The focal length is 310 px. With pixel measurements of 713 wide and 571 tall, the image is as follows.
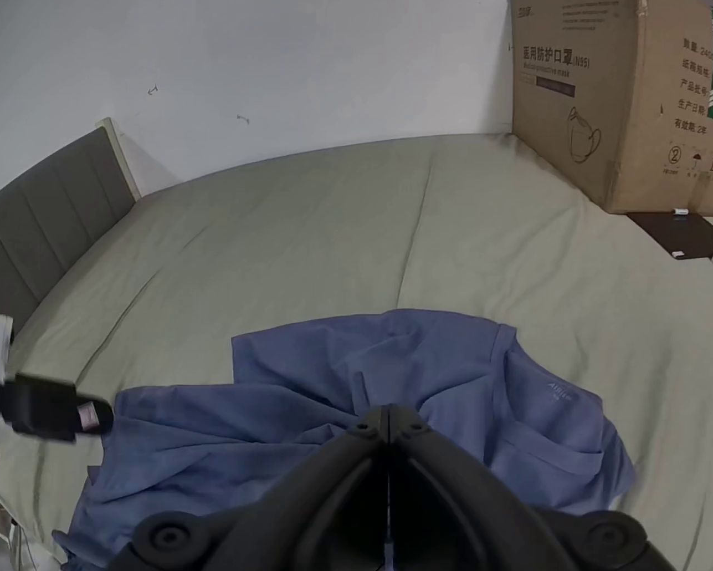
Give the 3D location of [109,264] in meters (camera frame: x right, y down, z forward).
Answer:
(-0.644, -0.051, 0.662)

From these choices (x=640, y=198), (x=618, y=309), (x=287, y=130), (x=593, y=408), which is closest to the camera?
(x=593, y=408)

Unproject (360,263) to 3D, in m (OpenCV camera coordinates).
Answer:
(0.005, -0.032, 0.461)

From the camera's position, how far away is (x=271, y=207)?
0.68 meters

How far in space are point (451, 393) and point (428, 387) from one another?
23 millimetres

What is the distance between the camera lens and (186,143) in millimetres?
1003

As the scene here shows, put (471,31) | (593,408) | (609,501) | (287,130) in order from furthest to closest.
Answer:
(287,130)
(471,31)
(593,408)
(609,501)

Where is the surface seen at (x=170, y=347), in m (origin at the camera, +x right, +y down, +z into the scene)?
(-0.266, 0.087, 0.396)

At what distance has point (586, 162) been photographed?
51.7 cm

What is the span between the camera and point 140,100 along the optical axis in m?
0.88

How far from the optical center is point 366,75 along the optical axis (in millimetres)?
850

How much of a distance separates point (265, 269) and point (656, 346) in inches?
22.18

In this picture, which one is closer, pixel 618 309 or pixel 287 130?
pixel 618 309

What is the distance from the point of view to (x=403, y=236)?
49.6 cm

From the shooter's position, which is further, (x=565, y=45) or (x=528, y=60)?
(x=528, y=60)

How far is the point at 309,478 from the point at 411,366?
0.23 m

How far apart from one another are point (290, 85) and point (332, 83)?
0.14 m

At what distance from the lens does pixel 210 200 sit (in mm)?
812

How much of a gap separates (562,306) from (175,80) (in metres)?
1.28

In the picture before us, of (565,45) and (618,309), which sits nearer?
(618,309)

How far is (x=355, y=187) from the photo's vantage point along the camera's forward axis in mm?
680

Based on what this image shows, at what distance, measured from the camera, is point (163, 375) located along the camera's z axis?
0.36 metres

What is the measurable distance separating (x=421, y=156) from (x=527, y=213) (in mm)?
385
